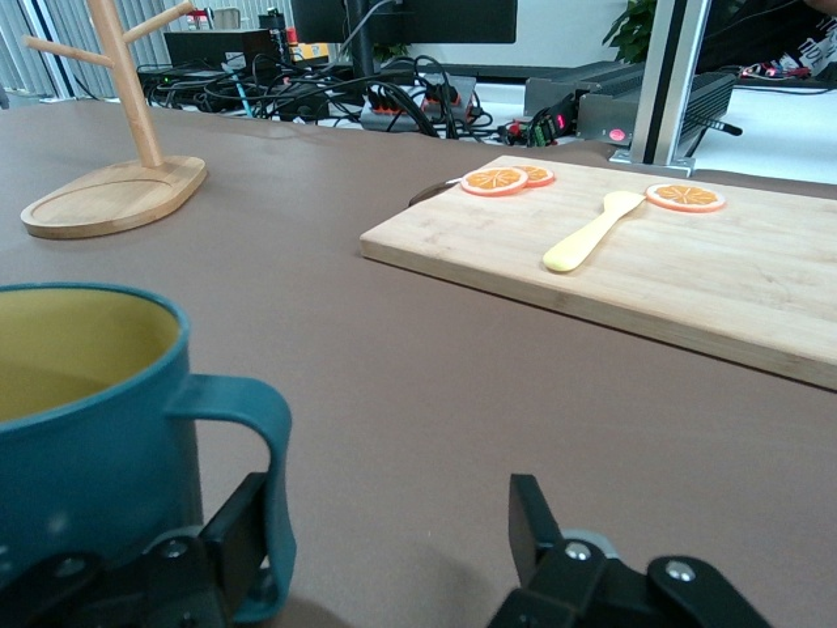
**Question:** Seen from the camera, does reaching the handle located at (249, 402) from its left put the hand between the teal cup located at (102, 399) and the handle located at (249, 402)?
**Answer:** Yes

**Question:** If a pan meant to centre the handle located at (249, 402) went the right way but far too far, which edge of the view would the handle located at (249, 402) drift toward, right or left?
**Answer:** Right

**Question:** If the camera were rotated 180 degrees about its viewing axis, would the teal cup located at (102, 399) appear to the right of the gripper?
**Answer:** Yes

